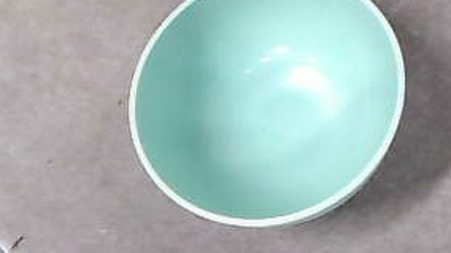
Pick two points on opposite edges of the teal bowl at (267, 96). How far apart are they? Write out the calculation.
True size ≈ 12.0 cm
Opposite edges: (131, 97), (404, 97)
Size in the image = 404 − 131 = 273 px
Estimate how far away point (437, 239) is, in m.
0.315
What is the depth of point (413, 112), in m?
0.340
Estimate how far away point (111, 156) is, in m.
0.381
